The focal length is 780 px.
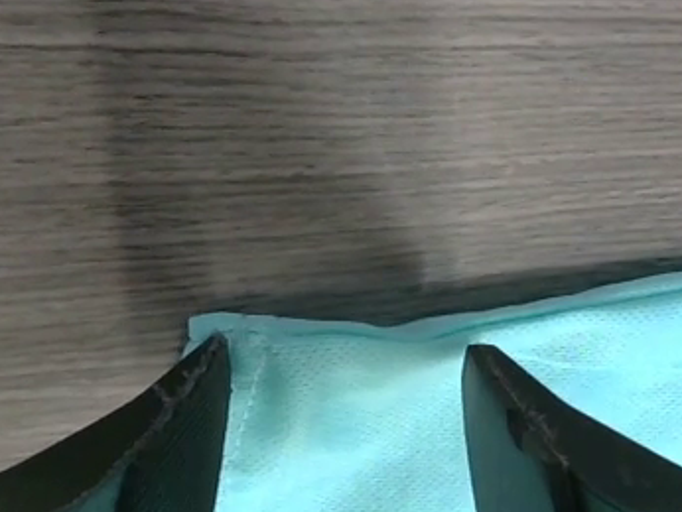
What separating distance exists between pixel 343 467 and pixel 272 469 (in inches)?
0.63

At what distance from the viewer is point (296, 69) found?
0.428ft

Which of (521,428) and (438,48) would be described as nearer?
(521,428)

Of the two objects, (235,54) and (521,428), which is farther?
(235,54)

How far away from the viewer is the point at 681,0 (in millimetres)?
142

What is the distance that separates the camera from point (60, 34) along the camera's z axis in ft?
0.389

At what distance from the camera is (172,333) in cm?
14.9

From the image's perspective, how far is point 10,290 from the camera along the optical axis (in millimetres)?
137

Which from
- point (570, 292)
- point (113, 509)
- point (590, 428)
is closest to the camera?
point (113, 509)

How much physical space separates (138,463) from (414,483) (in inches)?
4.26

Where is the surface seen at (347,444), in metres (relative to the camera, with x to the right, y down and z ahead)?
(0.002, 0.041, 0.170)

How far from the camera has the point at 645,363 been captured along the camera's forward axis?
0.176 m

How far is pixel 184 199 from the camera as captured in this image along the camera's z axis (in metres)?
0.137

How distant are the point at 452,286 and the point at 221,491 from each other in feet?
0.218

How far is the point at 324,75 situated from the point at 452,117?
0.085 ft

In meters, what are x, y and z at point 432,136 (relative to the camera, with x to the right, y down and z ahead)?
(0.017, -0.022, 0.143)

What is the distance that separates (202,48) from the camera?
12.5 centimetres

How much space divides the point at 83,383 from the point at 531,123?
0.325ft

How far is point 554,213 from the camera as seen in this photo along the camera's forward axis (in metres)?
0.159

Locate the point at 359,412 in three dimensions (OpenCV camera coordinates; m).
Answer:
(0.004, 0.034, 0.166)

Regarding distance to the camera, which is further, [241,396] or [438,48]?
[241,396]

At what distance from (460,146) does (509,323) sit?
4.2 cm

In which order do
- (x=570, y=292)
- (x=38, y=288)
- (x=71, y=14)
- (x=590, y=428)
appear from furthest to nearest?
(x=570, y=292), (x=38, y=288), (x=71, y=14), (x=590, y=428)
